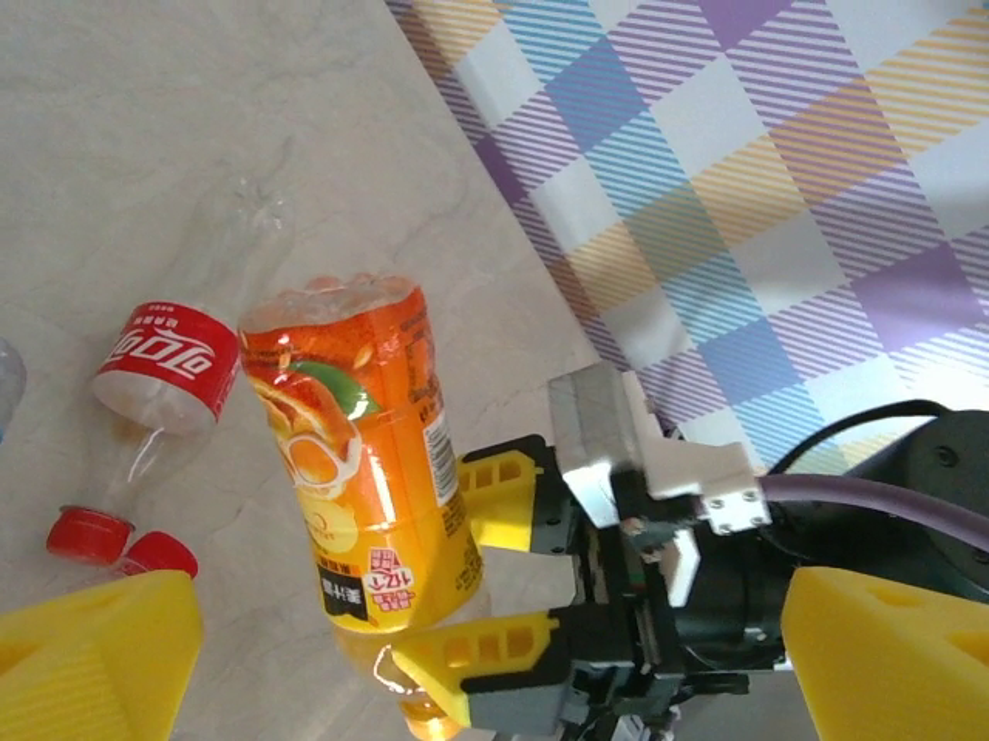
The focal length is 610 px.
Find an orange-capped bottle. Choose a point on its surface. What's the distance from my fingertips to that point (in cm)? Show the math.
Where the fingertips would meet: pixel (490, 601), depth ≈ 9.3 cm
Orange-capped bottle: pixel (337, 355), depth ≈ 18.4 cm
Ahead = object depth − fingertip depth = 18.4 − 9.3 = 9.1 cm
Right of the fingertips ≈ -4.6 cm
Down from the fingertips ≈ -4.0 cm
Distance = √(ahead² + right² + down²) = √(9.1² + (-4.6)² + (-4.0)²) = 11.0 cm
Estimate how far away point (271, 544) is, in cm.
36.3
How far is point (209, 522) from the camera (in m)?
0.343
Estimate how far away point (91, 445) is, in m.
0.315
